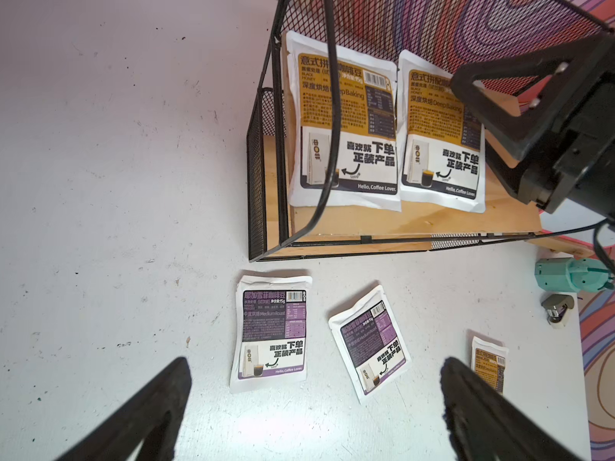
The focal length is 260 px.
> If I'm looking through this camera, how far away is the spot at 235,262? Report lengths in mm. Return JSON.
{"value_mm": 322}
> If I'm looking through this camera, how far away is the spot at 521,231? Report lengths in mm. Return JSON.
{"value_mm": 266}
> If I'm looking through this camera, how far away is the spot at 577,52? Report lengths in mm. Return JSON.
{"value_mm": 152}
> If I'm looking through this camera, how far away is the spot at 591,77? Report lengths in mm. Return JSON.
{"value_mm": 147}
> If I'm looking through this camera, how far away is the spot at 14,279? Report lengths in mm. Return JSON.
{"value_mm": 250}
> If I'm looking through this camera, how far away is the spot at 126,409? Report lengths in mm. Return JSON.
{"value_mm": 70}
